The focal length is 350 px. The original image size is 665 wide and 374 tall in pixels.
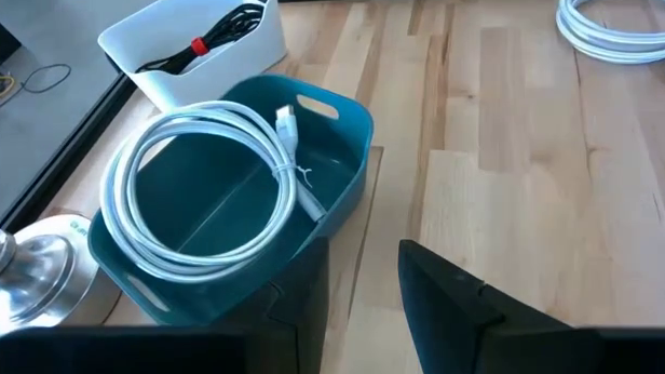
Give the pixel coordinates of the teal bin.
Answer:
[345, 178]

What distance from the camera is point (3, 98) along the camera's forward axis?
2489 mm

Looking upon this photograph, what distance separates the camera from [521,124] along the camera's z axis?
33.2 centimetres

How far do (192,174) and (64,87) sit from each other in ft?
9.389

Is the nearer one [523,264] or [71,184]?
[523,264]

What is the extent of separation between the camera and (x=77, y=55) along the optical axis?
2685mm

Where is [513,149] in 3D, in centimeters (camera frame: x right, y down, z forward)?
(16.5, -3.4, 31.8)

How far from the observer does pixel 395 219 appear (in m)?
0.301

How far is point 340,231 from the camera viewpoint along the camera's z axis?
30.4cm

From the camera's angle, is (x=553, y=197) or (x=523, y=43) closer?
(x=553, y=197)

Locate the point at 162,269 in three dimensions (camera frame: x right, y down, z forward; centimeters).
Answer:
(-12.3, 6.0, 25.0)

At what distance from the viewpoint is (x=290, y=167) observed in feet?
0.940

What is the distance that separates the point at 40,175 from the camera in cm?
39.4

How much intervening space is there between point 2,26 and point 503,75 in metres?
4.037

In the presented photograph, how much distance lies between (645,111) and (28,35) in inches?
163.37

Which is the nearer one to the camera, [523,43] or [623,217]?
[623,217]

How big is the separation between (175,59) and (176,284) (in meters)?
0.302

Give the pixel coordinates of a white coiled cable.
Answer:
(201, 178)

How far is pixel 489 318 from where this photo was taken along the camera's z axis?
0.060 meters
